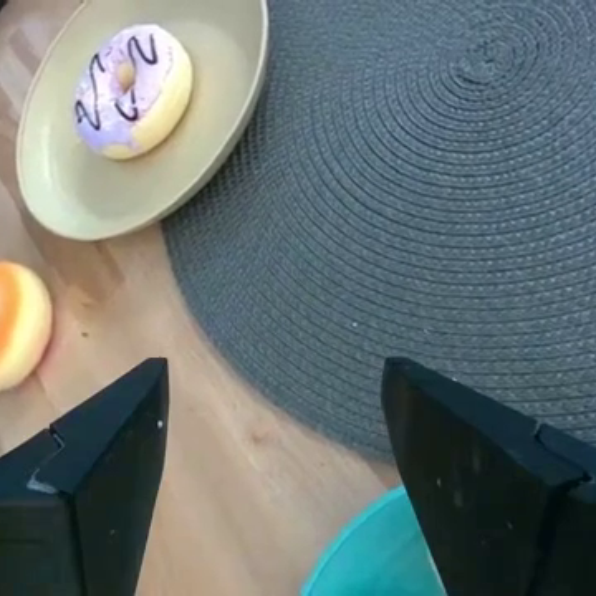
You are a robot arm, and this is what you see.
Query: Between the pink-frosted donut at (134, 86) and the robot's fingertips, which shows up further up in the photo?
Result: the pink-frosted donut at (134, 86)
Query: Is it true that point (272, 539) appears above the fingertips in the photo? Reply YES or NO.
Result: NO
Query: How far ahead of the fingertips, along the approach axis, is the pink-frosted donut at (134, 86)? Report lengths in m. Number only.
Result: 0.239
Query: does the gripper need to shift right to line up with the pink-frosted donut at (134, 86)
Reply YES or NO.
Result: NO
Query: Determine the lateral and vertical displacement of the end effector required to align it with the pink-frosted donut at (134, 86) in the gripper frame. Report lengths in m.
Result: 0.070 to the left and 0.059 up
